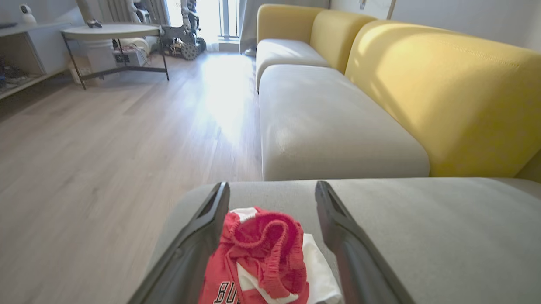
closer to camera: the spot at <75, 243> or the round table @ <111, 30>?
The spot at <75, 243>

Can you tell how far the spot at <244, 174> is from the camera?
1.091 m

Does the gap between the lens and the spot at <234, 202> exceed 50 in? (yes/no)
No

